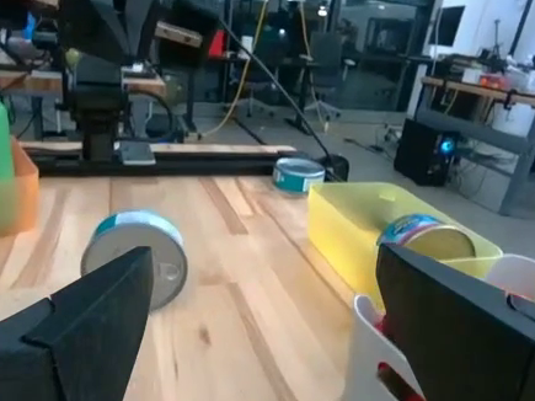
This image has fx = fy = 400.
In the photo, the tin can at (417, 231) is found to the right of the gripper.
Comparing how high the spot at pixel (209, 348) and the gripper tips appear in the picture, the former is lower.
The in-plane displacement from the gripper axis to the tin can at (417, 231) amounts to 155 mm right and 101 mm down.
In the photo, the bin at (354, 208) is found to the right of the gripper.
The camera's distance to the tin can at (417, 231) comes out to 365 mm.
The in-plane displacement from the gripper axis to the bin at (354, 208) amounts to 142 mm right and 138 mm down.
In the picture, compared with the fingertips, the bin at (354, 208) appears higher.
